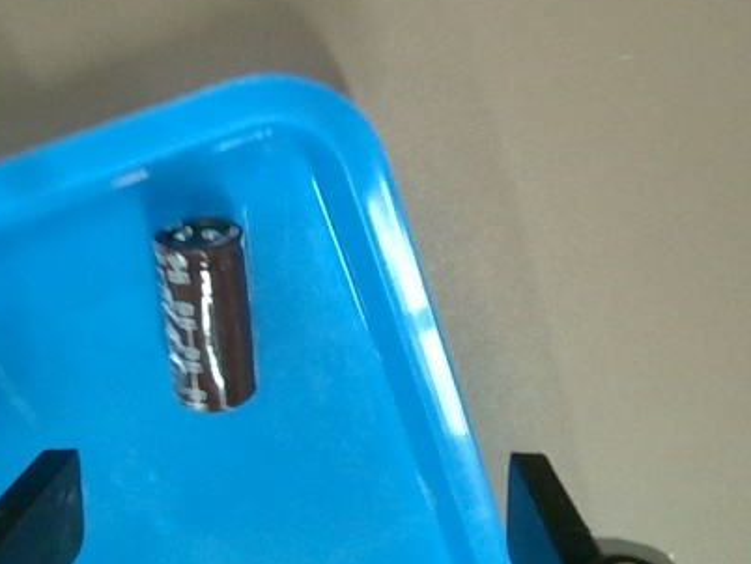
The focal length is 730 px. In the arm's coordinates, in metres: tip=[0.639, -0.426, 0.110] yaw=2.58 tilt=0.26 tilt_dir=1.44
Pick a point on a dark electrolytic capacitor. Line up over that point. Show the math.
Dark electrolytic capacitor: pixel (204, 316)
Going straight down, the gripper lands at: (279, 297)
Offset right in the image ~ -0.025 m
Offset up in the image ~ 0.007 m (measured parallel to the ground, though from here the point appears below the landing spot)
Image right, in the arm's axes = (cos(yaw), sin(yaw)) = (cos(2.58), sin(2.58)) = (-0.846, 0.533)
Image up, in the arm's axes = (-sin(yaw), cos(yaw)) = (-0.533, -0.846)
Move = offset right * image right + offset up * image up = -0.025 * (-0.846, 0.533) + 0.007 * (-0.533, -0.846) = (0.017, -0.019) m
New position = tip + move = (0.639, -0.426) + (0.017, -0.019) = (0.656, -0.445) m
Length of the move = sqrt(0.017**2 + (-0.019)**2) = 0.025 m
Lined up already (within 0.02 m)? 0.025 >= 0.02, so no
